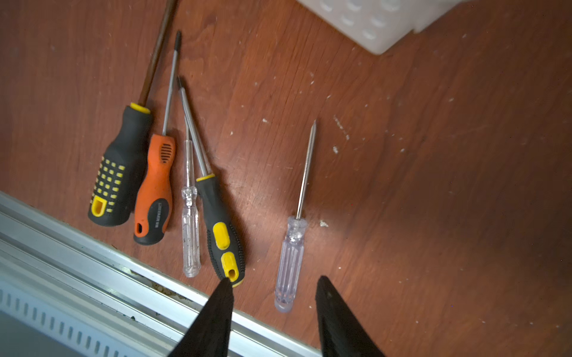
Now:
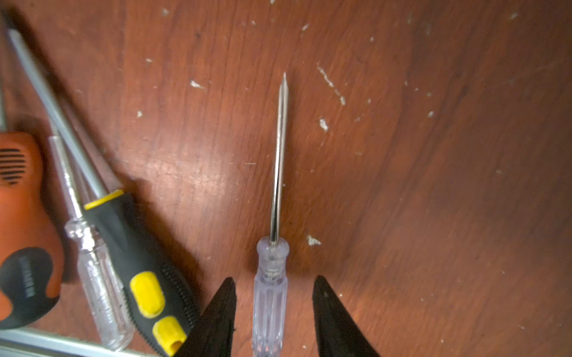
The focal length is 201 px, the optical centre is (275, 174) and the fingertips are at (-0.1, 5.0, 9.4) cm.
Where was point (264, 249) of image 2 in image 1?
[291, 221]
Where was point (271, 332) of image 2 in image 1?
[289, 282]
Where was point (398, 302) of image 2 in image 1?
[381, 280]
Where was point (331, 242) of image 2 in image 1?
[335, 226]
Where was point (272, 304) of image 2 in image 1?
[292, 260]
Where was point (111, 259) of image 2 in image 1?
[204, 212]
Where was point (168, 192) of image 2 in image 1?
[238, 179]
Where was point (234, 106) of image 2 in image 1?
[284, 134]
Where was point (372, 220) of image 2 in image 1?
[363, 215]
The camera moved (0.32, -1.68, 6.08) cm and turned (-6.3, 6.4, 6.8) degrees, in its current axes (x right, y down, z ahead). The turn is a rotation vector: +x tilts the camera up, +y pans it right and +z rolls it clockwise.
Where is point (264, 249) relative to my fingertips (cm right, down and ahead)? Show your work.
Match in image 1: (291, 221)
Lens distortion: small
With the camera's turn undone = (291, 221) rotated by (6.3, -6.4, -6.8) degrees = (272, 197)
Parallax in y = 197 − 249 = -52 px
Pixels from centre = 197 − 174 = 23 px
Depth = (focal length × move down − pixels from centre × move ahead) ÷ parallax = (201 × (-1.68) − 23 × 6.08) ÷ (-52) = (-337.68 − 139.84) ÷ (-52) = -477.52 ÷ (-52) = 9.2 cm
Right of the camera ≈ -0.5 cm
Down from the camera ≈ 3.2 cm
From the fingertips = (right, down, depth) − fingertips = (-0.5, 3.2, 9.2) − (-0.1, 5.0, 9.4) = (-0.4, -1.8, -0.2) cm
Would closing now pinch that exact spot? maybe
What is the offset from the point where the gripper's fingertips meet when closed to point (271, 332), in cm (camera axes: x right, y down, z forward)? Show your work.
Match in image 1: (289, 282)
Lens distortion: small
With the camera's turn undone = (289, 282) rotated by (6.3, -6.4, -6.8) degrees = (277, 254)
Parallax in y = 254 − 332 = -78 px
Pixels from centre = 254 − 174 = 80 px
Depth = (focal length × move down − pixels from centre × move ahead) ÷ parallax = (201 × (-1.68) − 80 × 6.08) ÷ (-78) = (-337.68 − 486.4) ÷ (-78) = -824.08 ÷ (-78) = 10.6 cm
Right of the camera ≈ -0.2 cm
Down from the camera ≈ 7.8 cm
From the fingertips = (right, down, depth) − fingertips = (-0.2, 7.8, 10.6) − (-0.1, 5.0, 9.4) = (-0.1, 2.8, 1.2) cm
Would closing now pinch that exact spot? no
